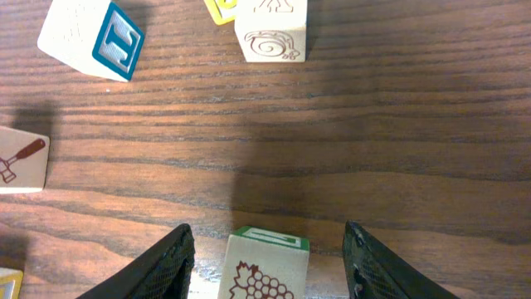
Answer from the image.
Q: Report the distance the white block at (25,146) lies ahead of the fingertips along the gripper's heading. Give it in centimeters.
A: 5.1 centimeters.
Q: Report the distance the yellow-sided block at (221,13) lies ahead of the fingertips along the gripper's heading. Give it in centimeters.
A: 8.3 centimeters.
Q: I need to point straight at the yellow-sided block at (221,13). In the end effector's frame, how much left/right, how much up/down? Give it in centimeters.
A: It's 2.2 centimeters left and 7.7 centimeters up in the gripper's frame.
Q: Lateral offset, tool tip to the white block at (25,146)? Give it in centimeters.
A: Probably 12.1 centimeters left.
